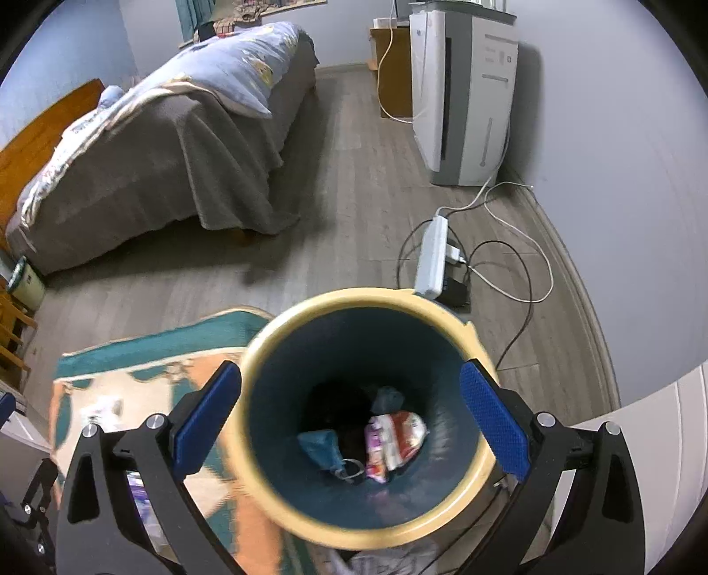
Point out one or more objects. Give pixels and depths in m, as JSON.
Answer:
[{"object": "blue scrap", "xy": [319, 447], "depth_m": 0.338}, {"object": "power strip", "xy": [432, 257], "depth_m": 0.572}, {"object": "bed", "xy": [168, 151], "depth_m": 0.471}, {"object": "bin", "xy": [354, 297], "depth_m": 0.290}, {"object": "white air purifier", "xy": [460, 97], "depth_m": 0.561}]

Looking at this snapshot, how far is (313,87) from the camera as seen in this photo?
170.7 centimetres

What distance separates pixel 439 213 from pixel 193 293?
0.739 metres

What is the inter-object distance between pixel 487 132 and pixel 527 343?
0.604 meters

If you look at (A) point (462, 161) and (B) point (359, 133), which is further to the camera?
(B) point (359, 133)

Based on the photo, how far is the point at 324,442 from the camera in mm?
341

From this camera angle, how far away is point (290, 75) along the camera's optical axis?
0.929 m

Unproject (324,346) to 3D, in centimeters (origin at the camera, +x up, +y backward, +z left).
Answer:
(-6.9, -32.4, 3.1)

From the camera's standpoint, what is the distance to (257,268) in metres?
0.692

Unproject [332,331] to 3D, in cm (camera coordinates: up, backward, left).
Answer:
(-4.8, -31.2, 2.0)

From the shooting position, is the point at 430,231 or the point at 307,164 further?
the point at 307,164

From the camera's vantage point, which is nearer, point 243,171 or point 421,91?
point 243,171

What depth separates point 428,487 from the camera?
0.230 metres

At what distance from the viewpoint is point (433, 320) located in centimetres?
26.8

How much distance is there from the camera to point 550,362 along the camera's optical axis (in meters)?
0.462

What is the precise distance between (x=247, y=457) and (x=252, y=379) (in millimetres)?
82

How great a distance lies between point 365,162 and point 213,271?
654mm

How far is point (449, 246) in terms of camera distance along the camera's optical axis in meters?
0.627
